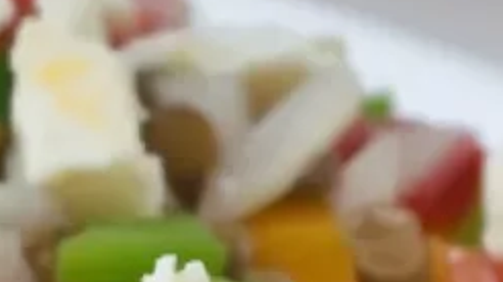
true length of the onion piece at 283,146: 0.018 metres.
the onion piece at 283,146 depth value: 0.221 metres.
